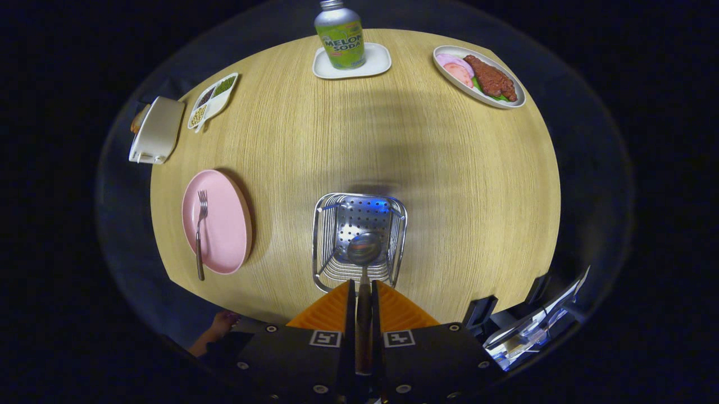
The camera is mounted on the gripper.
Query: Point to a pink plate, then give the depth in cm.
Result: (221, 224), 25.9 cm
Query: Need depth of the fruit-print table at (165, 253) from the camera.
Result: I can't find the fruit-print table in this picture.
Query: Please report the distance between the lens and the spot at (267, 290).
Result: about 27.6 cm
